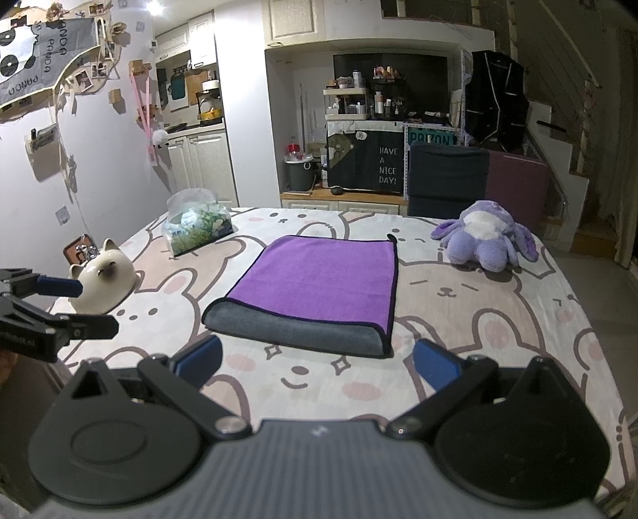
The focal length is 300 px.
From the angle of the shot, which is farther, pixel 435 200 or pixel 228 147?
pixel 228 147

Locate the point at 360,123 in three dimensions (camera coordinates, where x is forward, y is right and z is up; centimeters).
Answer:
(204.4, 31.2, 112.7)

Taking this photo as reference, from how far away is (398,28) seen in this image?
1.440m

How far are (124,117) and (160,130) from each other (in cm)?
21.4

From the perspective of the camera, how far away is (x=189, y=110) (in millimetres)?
2652

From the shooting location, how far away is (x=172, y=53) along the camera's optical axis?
1963mm

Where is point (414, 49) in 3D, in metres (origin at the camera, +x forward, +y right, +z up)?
(1.782, 0.751, 1.761)

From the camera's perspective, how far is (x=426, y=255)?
61.2cm

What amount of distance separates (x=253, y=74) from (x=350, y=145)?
974 mm

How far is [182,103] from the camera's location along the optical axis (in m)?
2.652

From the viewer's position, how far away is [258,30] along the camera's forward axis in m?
1.666

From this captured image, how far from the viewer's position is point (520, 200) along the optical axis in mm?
1670

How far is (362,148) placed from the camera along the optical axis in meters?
2.148

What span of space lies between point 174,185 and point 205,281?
3.407 feet

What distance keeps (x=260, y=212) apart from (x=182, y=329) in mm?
486

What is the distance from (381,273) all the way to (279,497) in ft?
1.771

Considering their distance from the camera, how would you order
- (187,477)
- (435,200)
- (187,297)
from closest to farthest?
1. (187,477)
2. (187,297)
3. (435,200)

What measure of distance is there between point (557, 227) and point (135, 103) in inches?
116.17

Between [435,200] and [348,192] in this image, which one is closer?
[435,200]

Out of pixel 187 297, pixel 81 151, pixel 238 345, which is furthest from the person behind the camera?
pixel 81 151

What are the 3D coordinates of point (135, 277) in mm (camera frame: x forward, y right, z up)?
(597, -429, -13)

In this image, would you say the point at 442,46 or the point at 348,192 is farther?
the point at 348,192

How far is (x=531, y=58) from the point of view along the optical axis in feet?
4.132
